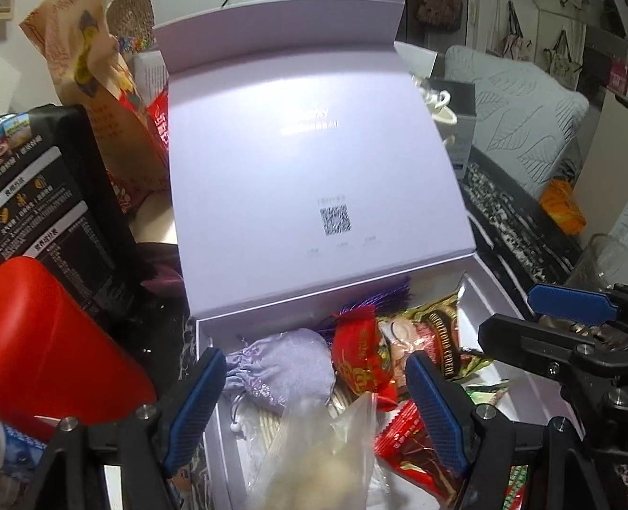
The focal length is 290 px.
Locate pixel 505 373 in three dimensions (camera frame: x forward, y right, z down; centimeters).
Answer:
(18.2, 15.5, 9.2)

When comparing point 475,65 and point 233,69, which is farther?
point 475,65

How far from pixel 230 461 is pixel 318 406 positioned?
0.07 meters

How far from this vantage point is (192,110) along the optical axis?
0.20 metres

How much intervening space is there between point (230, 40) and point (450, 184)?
22.8 cm

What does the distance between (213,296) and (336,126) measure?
0.511 ft

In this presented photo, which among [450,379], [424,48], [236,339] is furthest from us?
[424,48]

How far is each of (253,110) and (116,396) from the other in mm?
229

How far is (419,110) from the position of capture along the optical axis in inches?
8.79

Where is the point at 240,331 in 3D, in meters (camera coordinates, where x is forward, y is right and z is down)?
(0.199, -0.053, 0.054)

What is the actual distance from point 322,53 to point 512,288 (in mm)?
301

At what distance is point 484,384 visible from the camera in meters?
0.19

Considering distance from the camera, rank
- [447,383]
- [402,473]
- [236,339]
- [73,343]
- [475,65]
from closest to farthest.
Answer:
1. [447,383]
2. [73,343]
3. [402,473]
4. [236,339]
5. [475,65]

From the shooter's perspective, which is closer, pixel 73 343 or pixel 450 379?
pixel 73 343

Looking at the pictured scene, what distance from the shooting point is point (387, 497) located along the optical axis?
13.7 cm

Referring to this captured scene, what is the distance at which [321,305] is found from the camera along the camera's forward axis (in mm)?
201

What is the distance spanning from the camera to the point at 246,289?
0.19 m

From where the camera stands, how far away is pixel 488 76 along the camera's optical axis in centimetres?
52.8

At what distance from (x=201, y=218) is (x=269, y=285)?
0.07 metres

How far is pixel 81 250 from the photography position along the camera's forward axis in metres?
0.17

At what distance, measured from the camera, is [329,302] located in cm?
20.0

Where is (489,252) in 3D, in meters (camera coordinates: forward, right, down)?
(0.293, 0.203, -0.006)

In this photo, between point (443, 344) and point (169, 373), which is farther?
point (169, 373)
